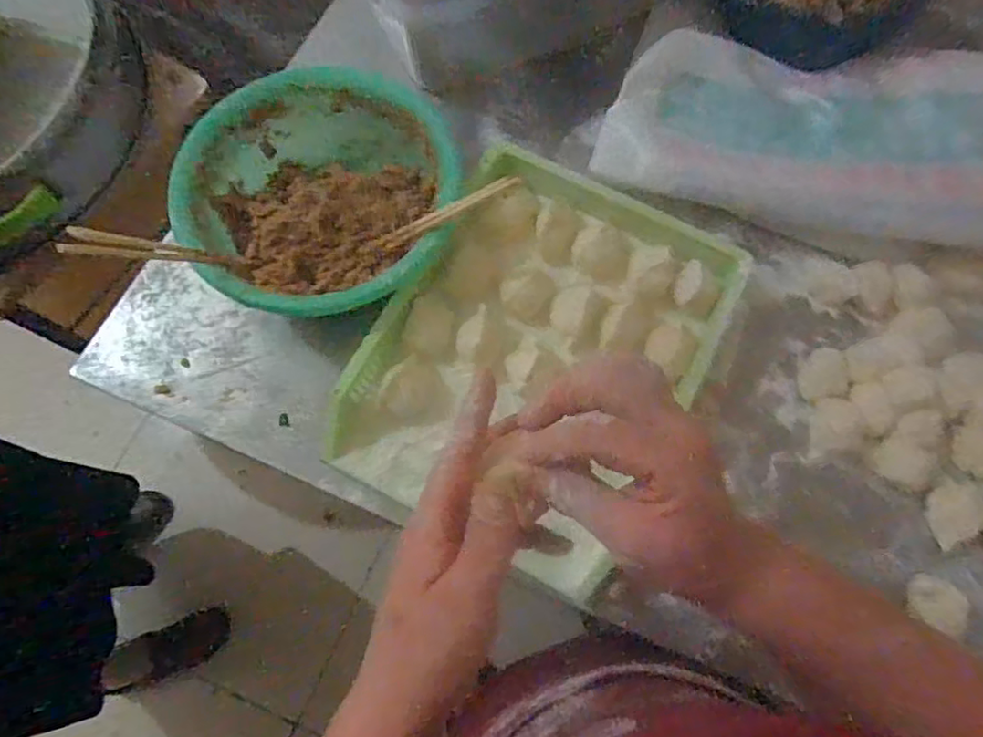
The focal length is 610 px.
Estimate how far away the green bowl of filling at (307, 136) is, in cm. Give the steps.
Edge pixels: (166, 190), (462, 190)
Real size ≈ 27.1 cm
Size in pixels = 462 - 166 = 296 px
Depth = focal length * real size / size in pixels = 610 * 27.1 / 296 = 55.8 cm
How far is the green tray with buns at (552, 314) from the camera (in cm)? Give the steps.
Edge pixels: (691, 224), (517, 569)
Real size ≈ 34.0 cm
Size in pixels = sqrt((691 - 517)^2 + (569 - 224)^2) = 386 px
Depth = focal length * real size / size in pixels = 610 * 34.0 / 386 = 53.7 cm
